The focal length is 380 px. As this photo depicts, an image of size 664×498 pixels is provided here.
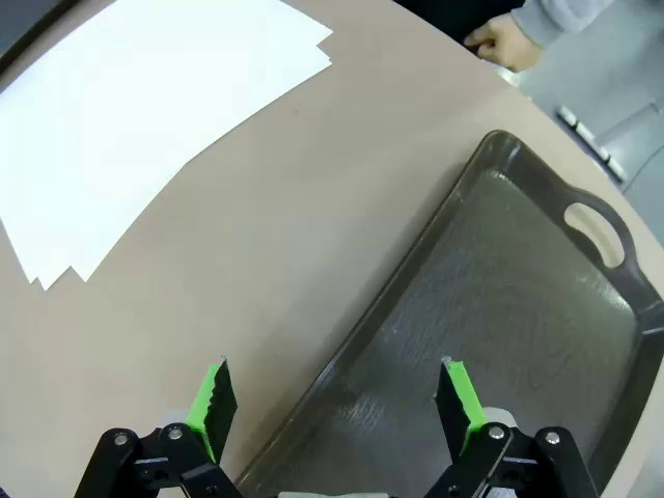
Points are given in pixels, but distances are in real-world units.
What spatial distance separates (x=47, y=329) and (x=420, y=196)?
307mm

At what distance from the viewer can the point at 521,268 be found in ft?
0.910

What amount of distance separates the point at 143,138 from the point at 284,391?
0.716 feet

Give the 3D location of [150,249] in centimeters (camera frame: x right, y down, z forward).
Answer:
(-13.0, -0.8, 24.4)

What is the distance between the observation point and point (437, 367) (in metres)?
0.253

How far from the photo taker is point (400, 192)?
27.9cm

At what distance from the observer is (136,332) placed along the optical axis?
0.233 meters

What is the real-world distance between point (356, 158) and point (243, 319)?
145 mm

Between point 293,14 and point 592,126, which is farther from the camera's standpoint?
point 592,126

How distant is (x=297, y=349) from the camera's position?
0.248 metres

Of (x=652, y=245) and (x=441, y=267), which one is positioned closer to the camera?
(x=441, y=267)

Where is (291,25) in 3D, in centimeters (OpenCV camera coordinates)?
(-4.0, -21.5, 29.4)

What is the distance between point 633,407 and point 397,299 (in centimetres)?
27.3

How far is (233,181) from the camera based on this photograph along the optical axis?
26.2 centimetres

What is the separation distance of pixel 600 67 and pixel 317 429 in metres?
2.559

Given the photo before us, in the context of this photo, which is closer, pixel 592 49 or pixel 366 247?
pixel 366 247

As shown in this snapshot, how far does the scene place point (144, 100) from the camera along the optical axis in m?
0.262

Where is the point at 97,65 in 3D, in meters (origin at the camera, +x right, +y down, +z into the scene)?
(-0.218, -0.179, 0.261)

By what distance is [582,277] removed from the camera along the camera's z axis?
28.7 centimetres

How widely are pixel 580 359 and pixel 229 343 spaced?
29.2 centimetres

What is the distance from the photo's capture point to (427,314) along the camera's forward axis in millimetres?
259

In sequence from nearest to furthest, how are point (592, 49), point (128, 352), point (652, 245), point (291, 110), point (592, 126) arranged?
point (128, 352) → point (291, 110) → point (652, 245) → point (592, 126) → point (592, 49)

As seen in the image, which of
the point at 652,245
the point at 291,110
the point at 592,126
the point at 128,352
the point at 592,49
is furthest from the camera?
the point at 592,49
